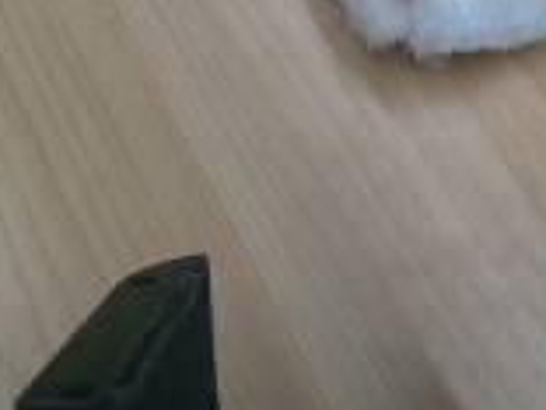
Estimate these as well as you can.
**What is the depth value of pixel (323, 78)?
a. 68 mm
b. 147 mm**
b

**Tell me how far into the scene pixel (481, 19) sits, measured from the camera.
a. 275 mm
b. 143 mm**
b

**Please tell me the depth of pixel (246, 289) as seen from the camera.
a. 132 mm
b. 220 mm**
a

